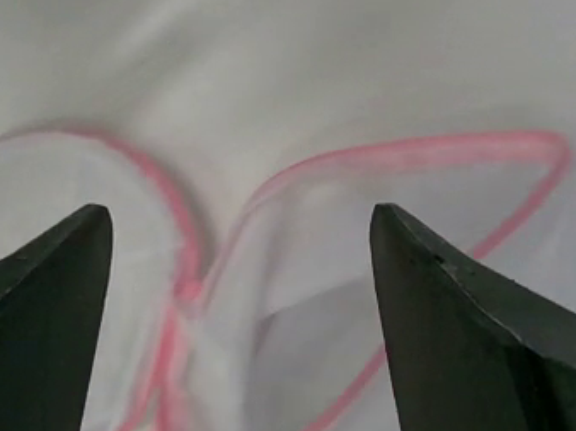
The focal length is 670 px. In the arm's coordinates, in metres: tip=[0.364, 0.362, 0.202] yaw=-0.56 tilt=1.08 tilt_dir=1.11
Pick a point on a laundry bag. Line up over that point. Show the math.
Laundry bag: at (276, 411)
Where the gripper would land: (309, 241)
Gap right in the picture ≈ -0.017 m
Gap up in the picture ≈ -0.079 m
Picture right, in the arm's axes = (cos(yaw), sin(yaw)) = (cos(-0.56), sin(-0.56)) = (0.847, -0.531)
Picture up, in the arm's axes = (-sin(yaw), cos(yaw)) = (0.531, 0.847)
Move = gap right · picture right + gap up · picture up = -0.017 · (0.847, -0.531) + (-0.079) · (0.531, 0.847) = (-0.056, -0.058) m
Goal = tip + move = (0.364, 0.362) + (-0.056, -0.058) = (0.308, 0.304) m
Distance to move = √((-0.056)² + (-0.058)²) = 0.081 m
Lined up before the move (within 0.02 m)? 0.081 ≥ 0.02, so no
